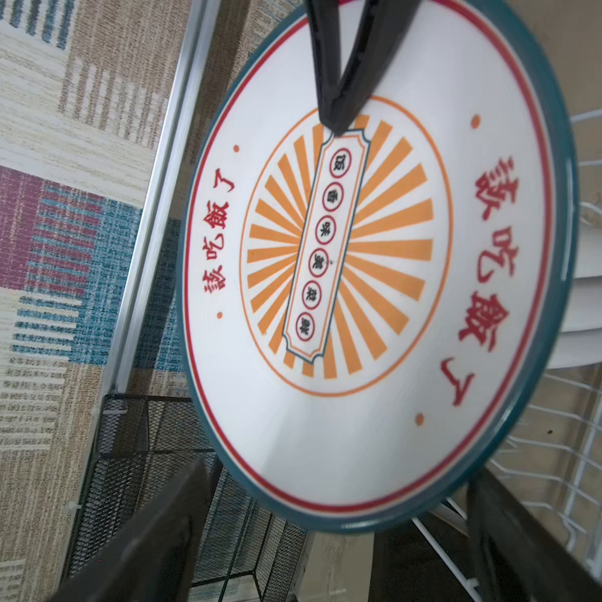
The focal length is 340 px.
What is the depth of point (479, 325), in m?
0.094
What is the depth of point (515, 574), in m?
0.071
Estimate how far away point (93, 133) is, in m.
0.425
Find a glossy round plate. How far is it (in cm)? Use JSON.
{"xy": [375, 254], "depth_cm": 13.1}
